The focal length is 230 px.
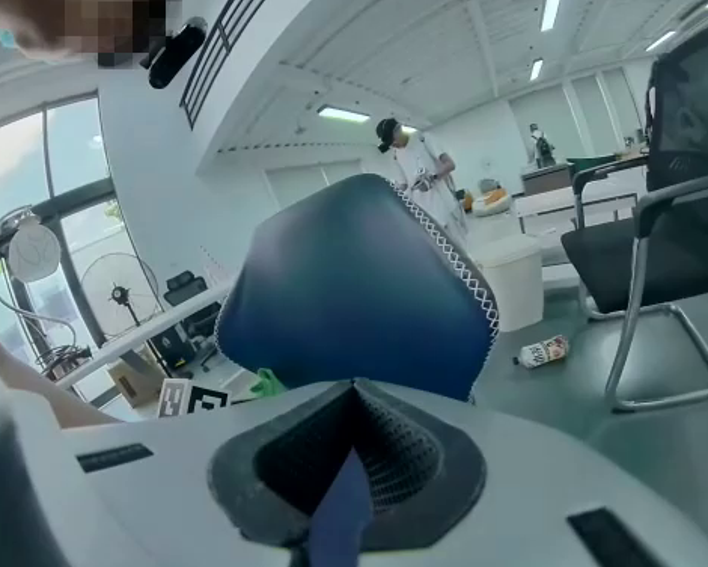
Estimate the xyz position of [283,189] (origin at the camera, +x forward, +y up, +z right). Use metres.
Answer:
(4.057, 1.798, -1.348)

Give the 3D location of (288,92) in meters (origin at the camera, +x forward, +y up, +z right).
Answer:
(2.335, 2.452, -0.854)

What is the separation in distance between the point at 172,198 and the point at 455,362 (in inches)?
150.98

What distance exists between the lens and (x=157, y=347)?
2191 mm

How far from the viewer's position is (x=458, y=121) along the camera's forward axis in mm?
4655

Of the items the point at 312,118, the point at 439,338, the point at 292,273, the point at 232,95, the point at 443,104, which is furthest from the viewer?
the point at 443,104

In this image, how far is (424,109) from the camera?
4.312 metres

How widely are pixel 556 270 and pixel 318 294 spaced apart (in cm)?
170.1

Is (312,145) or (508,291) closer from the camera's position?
(508,291)

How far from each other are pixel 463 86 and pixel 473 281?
561.9 cm

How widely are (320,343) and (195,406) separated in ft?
0.600

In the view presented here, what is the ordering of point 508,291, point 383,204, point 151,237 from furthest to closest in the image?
point 151,237 > point 508,291 > point 383,204

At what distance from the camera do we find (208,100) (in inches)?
75.94

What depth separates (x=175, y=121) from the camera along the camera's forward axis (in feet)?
8.239

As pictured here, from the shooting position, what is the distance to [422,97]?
3.642 meters

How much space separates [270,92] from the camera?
7.162 feet

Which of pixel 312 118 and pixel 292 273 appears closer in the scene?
pixel 292 273

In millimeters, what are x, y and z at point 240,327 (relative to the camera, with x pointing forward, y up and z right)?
(380, -81, -202)

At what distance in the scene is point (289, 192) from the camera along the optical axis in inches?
163.60

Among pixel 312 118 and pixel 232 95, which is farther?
pixel 312 118

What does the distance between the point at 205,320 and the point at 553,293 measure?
9.144 ft

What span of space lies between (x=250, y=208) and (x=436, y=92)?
4242 millimetres

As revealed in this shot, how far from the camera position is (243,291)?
0.395 meters
